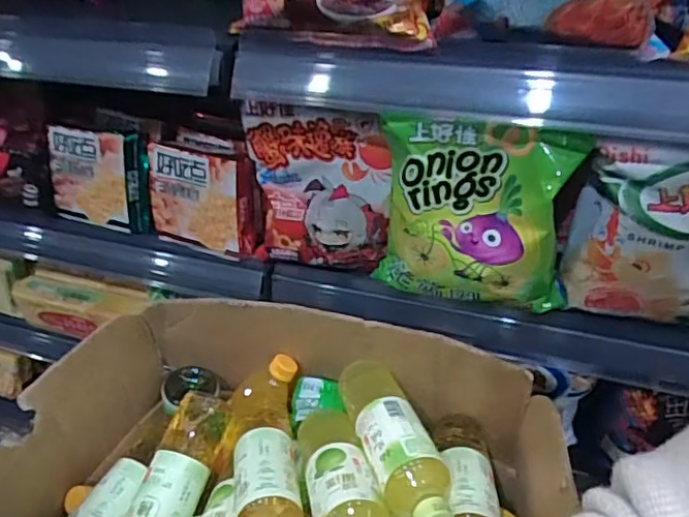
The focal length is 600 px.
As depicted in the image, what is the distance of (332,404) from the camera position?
641 millimetres

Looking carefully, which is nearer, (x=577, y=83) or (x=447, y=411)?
(x=577, y=83)

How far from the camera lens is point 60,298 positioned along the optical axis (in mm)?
868

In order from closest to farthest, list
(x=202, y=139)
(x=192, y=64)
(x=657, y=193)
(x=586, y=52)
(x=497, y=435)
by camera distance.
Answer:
(x=586, y=52), (x=657, y=193), (x=192, y=64), (x=497, y=435), (x=202, y=139)

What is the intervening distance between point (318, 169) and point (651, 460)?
391 mm

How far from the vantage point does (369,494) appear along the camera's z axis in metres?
0.479

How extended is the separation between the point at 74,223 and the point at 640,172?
2.092ft

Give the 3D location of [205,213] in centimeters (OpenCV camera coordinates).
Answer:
(-15.6, -5.0, 66.8)

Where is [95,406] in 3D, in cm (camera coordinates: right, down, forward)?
(-27.1, 16.2, 65.0)

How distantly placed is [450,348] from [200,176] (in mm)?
325

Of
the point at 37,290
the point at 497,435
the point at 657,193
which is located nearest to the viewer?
the point at 657,193

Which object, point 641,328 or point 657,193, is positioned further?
point 641,328

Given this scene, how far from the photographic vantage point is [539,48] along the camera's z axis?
1.421ft

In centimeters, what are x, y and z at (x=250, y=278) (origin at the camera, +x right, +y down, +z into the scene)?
(-10.6, 2.3, 67.5)

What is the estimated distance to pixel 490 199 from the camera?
505 mm

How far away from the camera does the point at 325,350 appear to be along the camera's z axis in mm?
680

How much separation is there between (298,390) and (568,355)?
0.290m

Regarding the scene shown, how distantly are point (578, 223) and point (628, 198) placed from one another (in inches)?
2.61

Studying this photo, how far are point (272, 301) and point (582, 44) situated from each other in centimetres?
40.2

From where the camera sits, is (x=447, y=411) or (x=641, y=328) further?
(x=447, y=411)

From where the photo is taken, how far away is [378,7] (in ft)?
1.483

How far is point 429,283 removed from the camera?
1.859 feet

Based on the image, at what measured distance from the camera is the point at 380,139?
0.550 m
